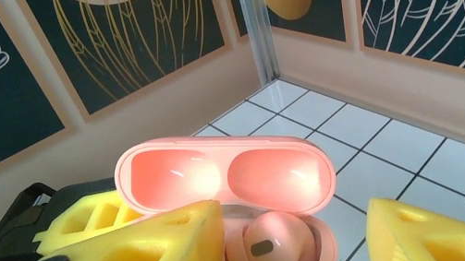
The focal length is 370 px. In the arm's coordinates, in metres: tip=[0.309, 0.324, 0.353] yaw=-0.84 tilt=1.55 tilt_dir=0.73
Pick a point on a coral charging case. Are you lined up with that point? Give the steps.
Coral charging case: at (325, 259)
Where the gripper would land if lowered vertically: (294, 219)
Gap right in the image: about 0.006 m
Gap up in the image: about -0.007 m
Image right, in the arm's axes = (cos(yaw), sin(yaw)) = (cos(-0.84), sin(-0.84)) = (0.667, -0.745)
Image up, in the arm's axes = (-sin(yaw), cos(yaw)) = (0.745, 0.667)
Move = gap right * image right + gap up * image up = 0.006 * (0.667, -0.745) + (-0.007) * (0.745, 0.667) = (-0.001, -0.009) m
Target = tip + move = (0.309, 0.324) + (-0.001, -0.009) = (0.308, 0.315) m
Length of the move = sqrt((-0.001)^2 + (-0.009)^2) = 0.009 m
Lined up (within 0.02 m)? 0.009 < 0.02, so yes
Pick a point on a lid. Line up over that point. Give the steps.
Lid: at (223, 178)
Where the gripper would land if lowered vertically: (294, 219)
Gap right in the image: about -0.018 m
Gap up in the image: about 0.010 m
Image right, in the arm's axes = (cos(yaw), sin(yaw)) = (cos(-0.84), sin(-0.84)) = (0.667, -0.745)
Image up, in the arm's axes = (-sin(yaw), cos(yaw)) = (0.745, 0.667)
Move = gap right * image right + gap up * image up = -0.018 * (0.667, -0.745) + 0.010 * (0.745, 0.667) = (-0.005, 0.020) m
Target = tip + move = (0.309, 0.324) + (-0.005, 0.020) = (0.304, 0.344) m
Length of the move = sqrt((-0.005)^2 + 0.020^2) = 0.021 m
Lined up before moving (within 0.02 m)? 0.021 >= 0.02, so no
